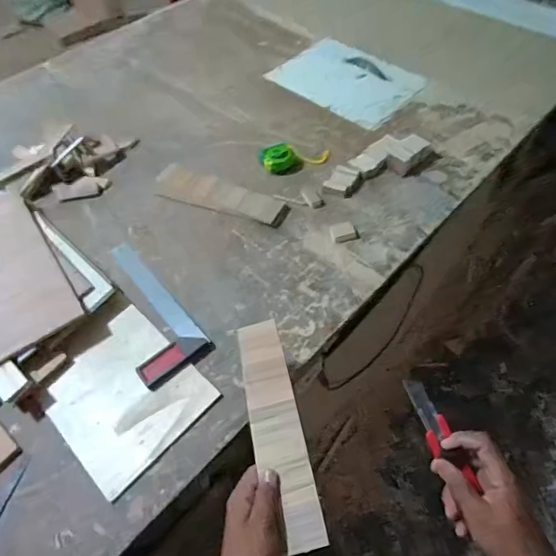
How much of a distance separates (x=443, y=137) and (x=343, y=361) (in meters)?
0.839

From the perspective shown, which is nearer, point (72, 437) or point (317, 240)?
point (72, 437)

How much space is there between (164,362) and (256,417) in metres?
0.236

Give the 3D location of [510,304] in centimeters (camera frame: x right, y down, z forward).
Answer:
(92.8, 10.7, 165.5)

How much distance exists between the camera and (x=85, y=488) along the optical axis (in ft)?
1.985

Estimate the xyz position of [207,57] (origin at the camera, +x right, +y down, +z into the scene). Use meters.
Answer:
(-0.202, -0.635, 1.197)

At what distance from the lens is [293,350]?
71.0 centimetres

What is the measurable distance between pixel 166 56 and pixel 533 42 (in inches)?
45.20

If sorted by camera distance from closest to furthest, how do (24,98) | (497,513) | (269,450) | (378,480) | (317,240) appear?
(497,513)
(269,450)
(317,240)
(24,98)
(378,480)

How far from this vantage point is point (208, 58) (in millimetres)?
1195

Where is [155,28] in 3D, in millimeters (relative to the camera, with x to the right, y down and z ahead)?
(-391, -795, 1327)

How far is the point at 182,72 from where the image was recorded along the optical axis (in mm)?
1152

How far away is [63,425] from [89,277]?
0.834ft

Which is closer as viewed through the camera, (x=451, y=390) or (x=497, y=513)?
(x=497, y=513)

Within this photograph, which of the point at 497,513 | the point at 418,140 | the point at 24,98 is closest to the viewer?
the point at 497,513

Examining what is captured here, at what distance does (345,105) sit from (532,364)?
1205 mm

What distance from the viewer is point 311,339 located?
717mm

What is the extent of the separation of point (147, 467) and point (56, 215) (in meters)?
0.601

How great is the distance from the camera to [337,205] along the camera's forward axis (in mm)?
885

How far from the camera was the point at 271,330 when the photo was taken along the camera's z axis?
0.605 m

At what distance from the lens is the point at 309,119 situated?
3.624 feet

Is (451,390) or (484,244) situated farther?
(484,244)

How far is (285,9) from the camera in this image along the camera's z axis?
1.780 m
